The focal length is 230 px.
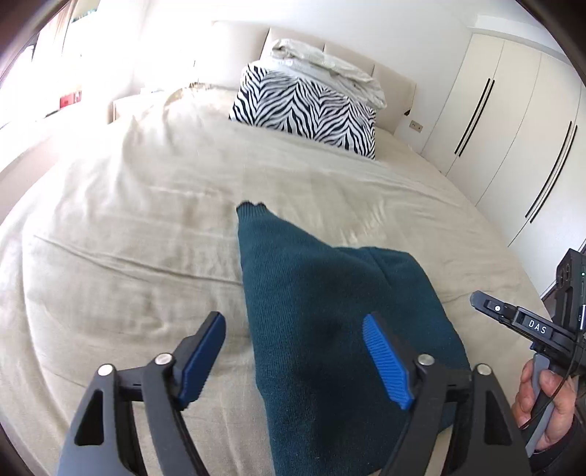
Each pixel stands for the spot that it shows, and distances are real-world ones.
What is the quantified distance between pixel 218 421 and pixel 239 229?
206 mm

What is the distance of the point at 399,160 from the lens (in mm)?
949

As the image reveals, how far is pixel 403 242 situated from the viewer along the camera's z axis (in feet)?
1.322

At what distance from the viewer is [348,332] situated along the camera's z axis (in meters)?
0.184

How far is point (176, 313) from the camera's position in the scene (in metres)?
0.185

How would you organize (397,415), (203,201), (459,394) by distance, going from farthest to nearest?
1. (203,201)
2. (397,415)
3. (459,394)

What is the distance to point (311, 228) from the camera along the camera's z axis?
344 mm

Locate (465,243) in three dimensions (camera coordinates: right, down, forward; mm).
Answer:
(515, -28, 521)

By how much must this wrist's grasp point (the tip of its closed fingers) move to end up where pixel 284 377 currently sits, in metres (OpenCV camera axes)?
(-0.006, 0.053, 0.009)

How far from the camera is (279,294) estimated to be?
0.603ft

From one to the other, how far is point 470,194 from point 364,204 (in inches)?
73.21

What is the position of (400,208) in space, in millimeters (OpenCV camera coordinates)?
(276, -112, 518)

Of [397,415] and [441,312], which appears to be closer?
[397,415]

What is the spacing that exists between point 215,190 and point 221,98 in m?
1.015

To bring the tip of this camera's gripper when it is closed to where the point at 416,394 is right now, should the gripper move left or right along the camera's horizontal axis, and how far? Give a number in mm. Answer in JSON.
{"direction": "right", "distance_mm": 41}

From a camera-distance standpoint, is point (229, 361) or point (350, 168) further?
point (350, 168)

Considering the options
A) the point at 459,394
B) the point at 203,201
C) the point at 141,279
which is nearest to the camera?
the point at 459,394

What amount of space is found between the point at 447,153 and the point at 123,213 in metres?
2.560

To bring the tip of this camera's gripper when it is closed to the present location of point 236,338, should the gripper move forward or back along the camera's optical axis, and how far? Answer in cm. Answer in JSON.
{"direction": "forward", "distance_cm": 6.0}

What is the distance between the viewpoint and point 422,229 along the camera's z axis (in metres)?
0.481

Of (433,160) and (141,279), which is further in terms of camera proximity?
(433,160)

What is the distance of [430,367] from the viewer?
64 mm

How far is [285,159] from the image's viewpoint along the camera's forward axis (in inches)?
20.28

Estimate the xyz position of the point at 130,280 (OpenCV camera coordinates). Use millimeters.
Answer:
(-170, 29, 187)

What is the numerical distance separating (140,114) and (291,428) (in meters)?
0.983

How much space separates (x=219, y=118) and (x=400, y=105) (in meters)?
1.849

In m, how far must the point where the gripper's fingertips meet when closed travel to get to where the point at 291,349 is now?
0.042
